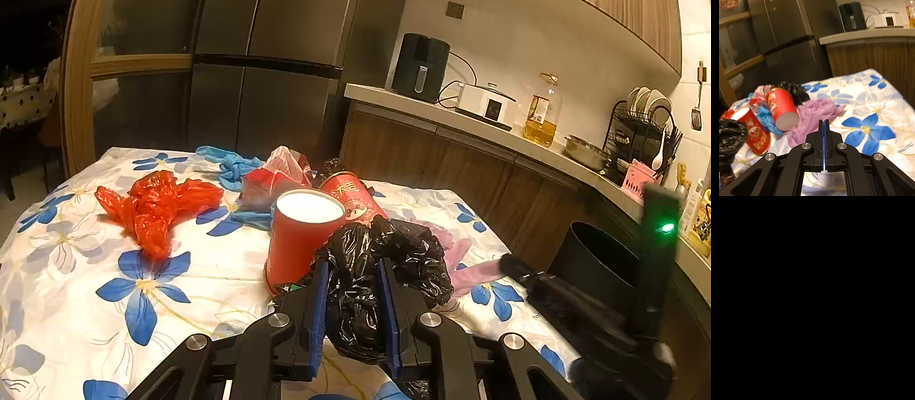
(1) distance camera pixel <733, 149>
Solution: Approximately 0.094 m.
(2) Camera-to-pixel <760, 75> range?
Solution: Approximately 1.292 m.
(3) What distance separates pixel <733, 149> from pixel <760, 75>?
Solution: Approximately 1.379 m.
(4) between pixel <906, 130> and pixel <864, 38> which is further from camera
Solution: Pixel <864, 38>.
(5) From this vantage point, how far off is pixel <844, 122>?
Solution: Approximately 0.219 m.
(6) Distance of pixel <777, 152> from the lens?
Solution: Approximately 0.196 m.
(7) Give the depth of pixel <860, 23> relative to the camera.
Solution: Approximately 0.846 m.
